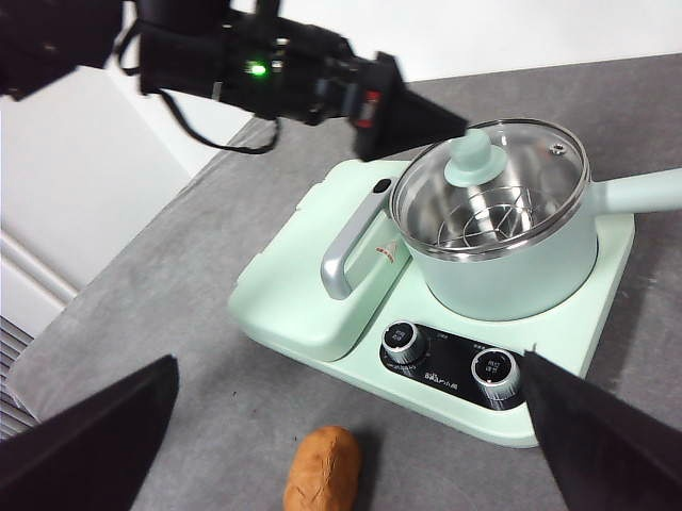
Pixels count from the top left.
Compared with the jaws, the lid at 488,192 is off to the right.
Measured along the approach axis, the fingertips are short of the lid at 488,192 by twenty-seven centimetres.
